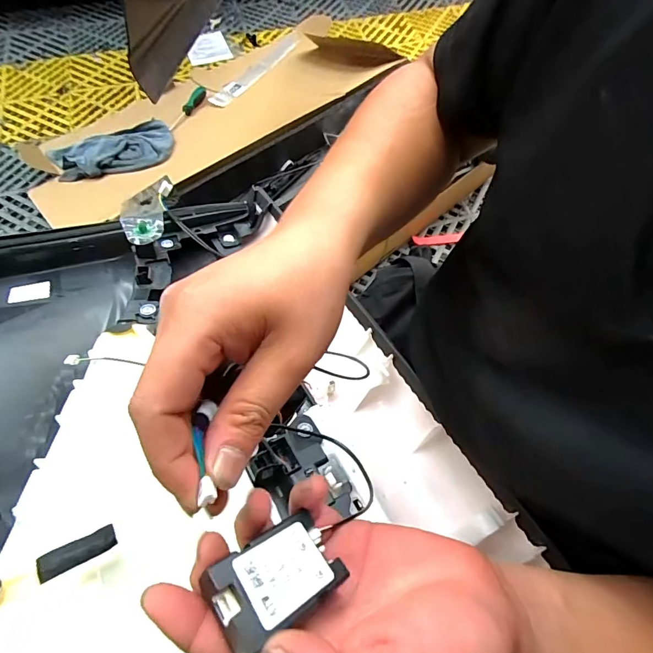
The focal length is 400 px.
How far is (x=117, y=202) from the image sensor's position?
1.10 meters

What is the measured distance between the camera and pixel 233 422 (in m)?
0.17

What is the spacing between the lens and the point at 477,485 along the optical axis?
333 millimetres

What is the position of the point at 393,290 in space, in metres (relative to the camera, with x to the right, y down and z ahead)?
(0.079, -0.041, 0.470)

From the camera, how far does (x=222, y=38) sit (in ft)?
4.88

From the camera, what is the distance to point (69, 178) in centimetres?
110.3

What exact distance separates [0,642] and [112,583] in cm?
5.4

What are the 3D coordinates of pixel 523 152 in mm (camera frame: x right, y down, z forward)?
(115, -102, 236)

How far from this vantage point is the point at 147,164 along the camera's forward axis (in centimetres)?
110.3

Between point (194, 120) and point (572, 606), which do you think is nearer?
point (572, 606)

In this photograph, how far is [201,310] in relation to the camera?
0.536 feet

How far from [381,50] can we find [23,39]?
4.355ft

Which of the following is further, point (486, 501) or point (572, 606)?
point (486, 501)

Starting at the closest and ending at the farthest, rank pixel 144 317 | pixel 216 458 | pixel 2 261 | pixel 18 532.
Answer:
1. pixel 216 458
2. pixel 18 532
3. pixel 144 317
4. pixel 2 261

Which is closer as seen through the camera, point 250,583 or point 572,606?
point 250,583

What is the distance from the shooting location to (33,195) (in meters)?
1.08

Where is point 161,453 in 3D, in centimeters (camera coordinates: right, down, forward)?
(-6.4, 4.9, 15.6)

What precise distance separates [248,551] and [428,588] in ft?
0.27

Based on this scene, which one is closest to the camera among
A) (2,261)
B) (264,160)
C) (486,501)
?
(486,501)

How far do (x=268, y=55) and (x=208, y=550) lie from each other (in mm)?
1627

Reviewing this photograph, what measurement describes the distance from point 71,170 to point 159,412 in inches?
48.69

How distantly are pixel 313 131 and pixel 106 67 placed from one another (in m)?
0.87

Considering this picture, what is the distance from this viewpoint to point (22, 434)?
1.260ft
